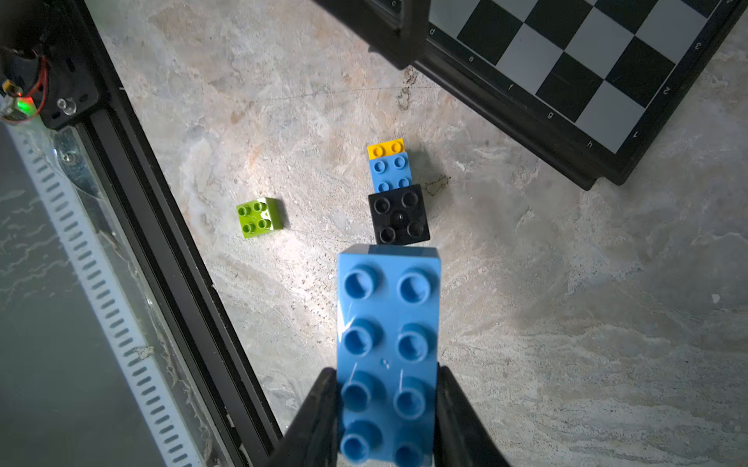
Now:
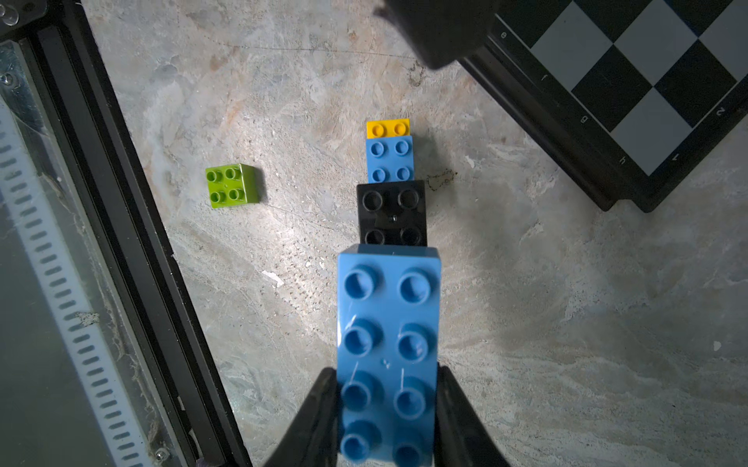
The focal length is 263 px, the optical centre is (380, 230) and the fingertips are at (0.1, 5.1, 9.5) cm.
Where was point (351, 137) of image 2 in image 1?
[355, 161]
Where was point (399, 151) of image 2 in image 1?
[398, 166]
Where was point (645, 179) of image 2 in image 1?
[613, 157]
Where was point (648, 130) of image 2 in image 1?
[607, 115]
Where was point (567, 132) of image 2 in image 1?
[538, 128]
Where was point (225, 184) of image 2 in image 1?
[254, 216]
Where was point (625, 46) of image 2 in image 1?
[574, 51]
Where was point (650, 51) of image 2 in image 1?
[596, 52]
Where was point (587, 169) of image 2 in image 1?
[563, 157]
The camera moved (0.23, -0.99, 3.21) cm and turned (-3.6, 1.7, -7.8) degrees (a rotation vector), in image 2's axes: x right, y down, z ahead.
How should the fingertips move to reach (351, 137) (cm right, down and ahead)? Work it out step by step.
Match in image 1: (355, 161)
Lens distortion: small
Corrected for the turn = (355, 161) rotated by (3.6, -1.7, 7.8) degrees = (358, 139)
Shift in x = 358 - 351 = 7 px, too small to triangulate
Estimated depth: about 23.2 cm
Right of the camera: about -2.6 cm
Down from the camera: about -7.7 cm
From the fingertips = (right, down, depth) - fingertips = (-2.6, -7.7, 23.2) - (0.1, 5.1, 9.5) = (-2.7, -12.8, 13.7) cm
Between the fingers? no
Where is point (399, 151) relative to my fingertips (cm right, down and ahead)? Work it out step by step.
Match in image 1: (398, 166)
Lens distortion: small
Corrected for the turn = (398, 166) rotated by (3.6, -1.7, 7.8) degrees = (400, 151)
Shift in x = 400 - 399 = 1 px, too small to triangulate
Estimated depth: about 15.2 cm
Right of the camera: about 1.1 cm
Down from the camera: about -4.2 cm
From the fingertips = (right, down, depth) - fingertips = (1.1, -4.2, 15.2) - (0.1, 5.1, 9.5) = (1.0, -9.3, 5.7) cm
Between the fingers? no
